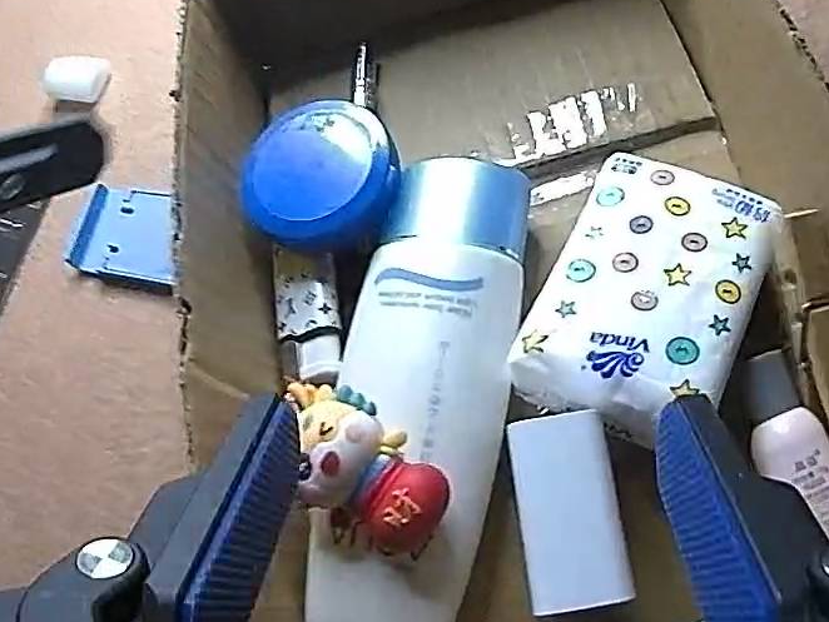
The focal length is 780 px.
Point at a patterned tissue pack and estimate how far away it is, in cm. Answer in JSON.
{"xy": [641, 311], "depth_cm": 18.8}
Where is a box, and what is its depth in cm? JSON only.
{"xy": [557, 5], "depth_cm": 28.0}
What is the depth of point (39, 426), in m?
0.245
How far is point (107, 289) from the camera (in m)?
0.266
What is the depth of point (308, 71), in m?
0.287
